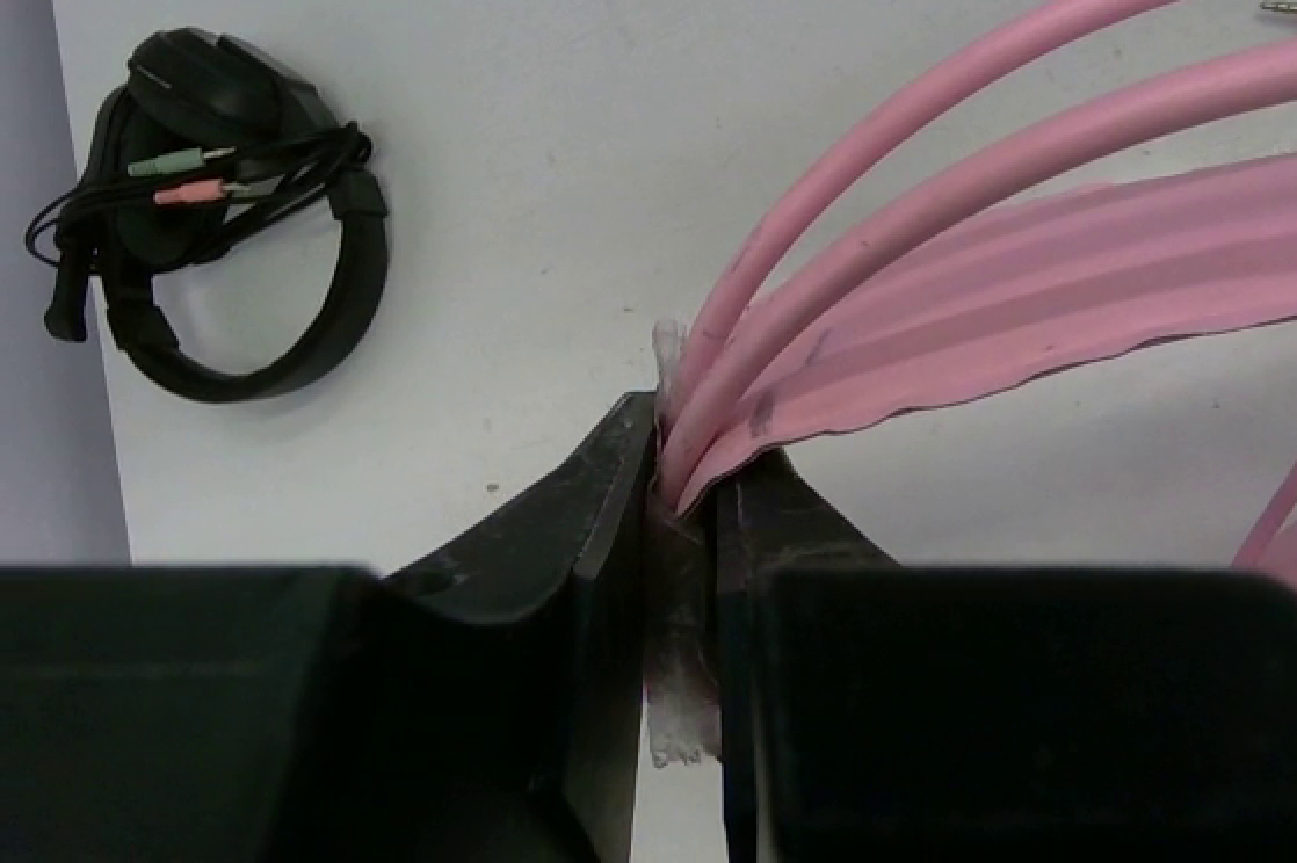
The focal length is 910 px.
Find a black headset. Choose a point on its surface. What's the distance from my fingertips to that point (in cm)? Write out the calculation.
Where the fingertips would meet: pixel (692, 417), depth ≈ 14.9 cm
Black headset: pixel (214, 133), depth ≈ 41.8 cm
Forward = object depth - fingertip depth = 41.8 - 14.9 = 26.9 cm
Right of the fingertips ≈ -23.1 cm
Down from the fingertips ≈ -10.1 cm
Straight-line distance = √(forward² + right² + down²) = √(26.9² + (-23.1)² + (-10.1)²) = 36.9 cm
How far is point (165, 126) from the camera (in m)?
0.425
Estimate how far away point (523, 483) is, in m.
0.413
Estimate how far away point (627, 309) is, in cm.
39.9
